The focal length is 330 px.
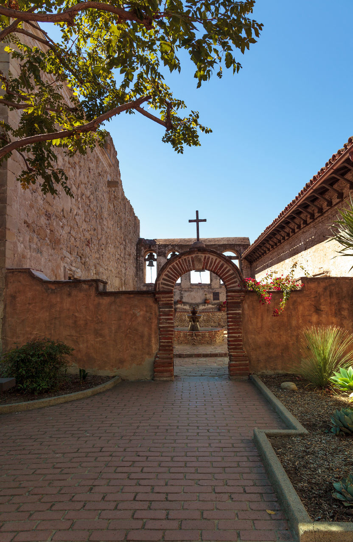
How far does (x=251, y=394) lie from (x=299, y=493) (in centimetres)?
344

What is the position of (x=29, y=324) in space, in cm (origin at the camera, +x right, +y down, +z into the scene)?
(-318, 115, 710)

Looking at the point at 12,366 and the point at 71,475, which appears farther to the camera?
the point at 12,366

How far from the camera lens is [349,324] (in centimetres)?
743

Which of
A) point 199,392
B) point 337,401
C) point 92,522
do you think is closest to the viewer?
point 92,522

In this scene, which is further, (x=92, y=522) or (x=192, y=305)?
(x=192, y=305)

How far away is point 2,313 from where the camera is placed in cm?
694

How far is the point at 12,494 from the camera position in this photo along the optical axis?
9.24 feet

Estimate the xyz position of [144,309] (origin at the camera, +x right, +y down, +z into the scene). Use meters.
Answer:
(-0.72, 0.88, 7.41)

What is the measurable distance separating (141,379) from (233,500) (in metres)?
4.83

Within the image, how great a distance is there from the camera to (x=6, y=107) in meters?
6.70

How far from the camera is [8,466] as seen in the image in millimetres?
3334

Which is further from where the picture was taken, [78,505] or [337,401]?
[337,401]

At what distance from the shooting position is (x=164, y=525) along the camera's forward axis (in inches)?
94.0

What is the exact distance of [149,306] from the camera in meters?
7.44

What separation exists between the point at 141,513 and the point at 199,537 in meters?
0.50

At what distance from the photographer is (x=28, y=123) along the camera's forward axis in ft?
18.6

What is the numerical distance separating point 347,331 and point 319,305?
0.83m

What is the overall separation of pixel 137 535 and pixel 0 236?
591cm

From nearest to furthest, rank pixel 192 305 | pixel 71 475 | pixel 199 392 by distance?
pixel 71 475 → pixel 199 392 → pixel 192 305

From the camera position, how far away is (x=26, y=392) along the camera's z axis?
5828 mm

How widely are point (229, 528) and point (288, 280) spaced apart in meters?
5.87

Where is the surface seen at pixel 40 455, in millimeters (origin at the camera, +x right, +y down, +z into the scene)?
(-1479, 2015, 3578)
